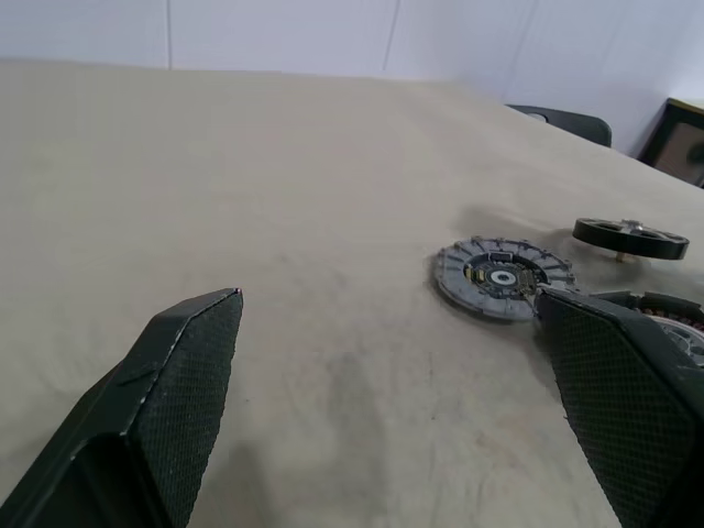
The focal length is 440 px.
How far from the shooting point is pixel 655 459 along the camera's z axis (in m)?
0.064

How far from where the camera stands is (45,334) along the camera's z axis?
0.192 metres

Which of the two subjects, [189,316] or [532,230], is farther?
[532,230]

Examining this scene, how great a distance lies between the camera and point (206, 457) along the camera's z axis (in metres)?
0.081

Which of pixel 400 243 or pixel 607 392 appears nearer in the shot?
pixel 607 392

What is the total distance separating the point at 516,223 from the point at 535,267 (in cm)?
9.9

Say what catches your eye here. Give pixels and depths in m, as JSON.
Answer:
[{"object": "black spoked rotor", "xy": [629, 237], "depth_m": 0.291}]

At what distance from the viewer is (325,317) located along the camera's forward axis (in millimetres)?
236

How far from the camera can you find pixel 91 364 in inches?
7.27

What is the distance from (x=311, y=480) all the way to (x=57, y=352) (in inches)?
4.83

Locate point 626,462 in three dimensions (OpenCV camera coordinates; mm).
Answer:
(45, 32, 70)

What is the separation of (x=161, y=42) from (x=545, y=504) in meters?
0.679

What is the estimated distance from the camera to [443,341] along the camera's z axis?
231mm

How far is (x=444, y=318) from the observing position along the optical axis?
247mm

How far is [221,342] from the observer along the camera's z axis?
9.1 centimetres

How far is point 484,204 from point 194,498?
36.2 centimetres

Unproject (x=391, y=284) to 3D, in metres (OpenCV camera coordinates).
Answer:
(0.024, 0.010, 0.268)

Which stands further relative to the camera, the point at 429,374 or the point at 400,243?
the point at 400,243
